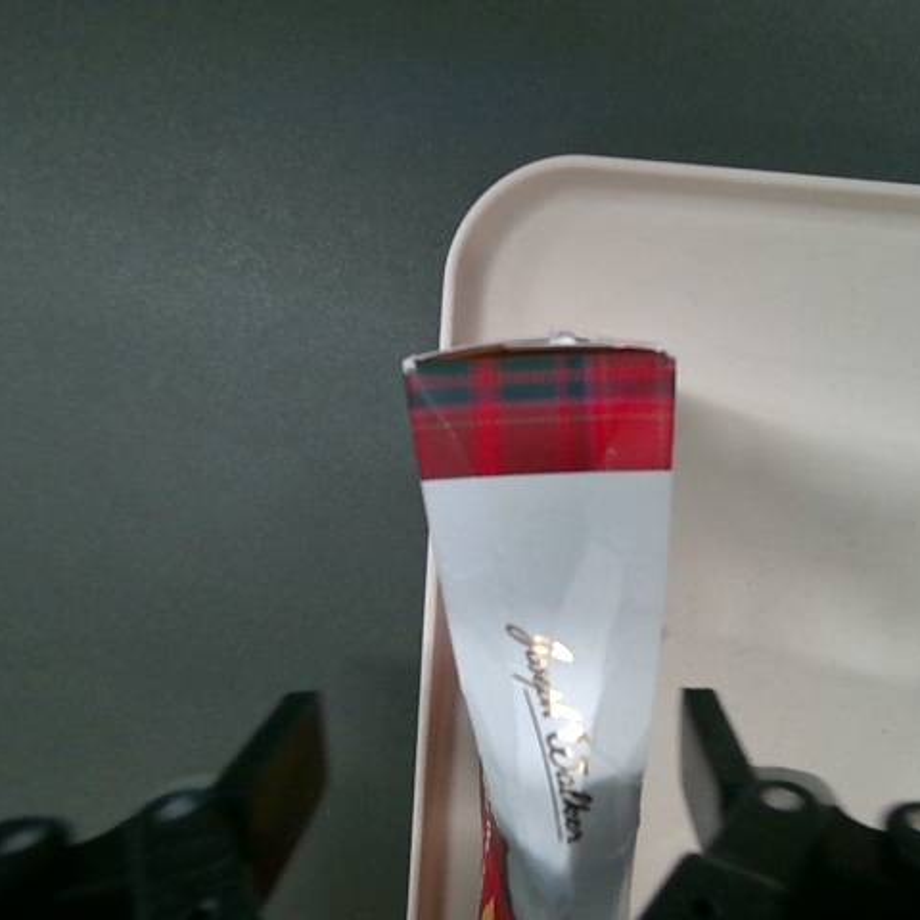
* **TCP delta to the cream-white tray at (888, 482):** right 10.9 centimetres / up 4.0 centimetres / forward 5.6 centimetres
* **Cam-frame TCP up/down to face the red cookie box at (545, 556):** up
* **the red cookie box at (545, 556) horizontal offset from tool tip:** right 1.1 centimetres
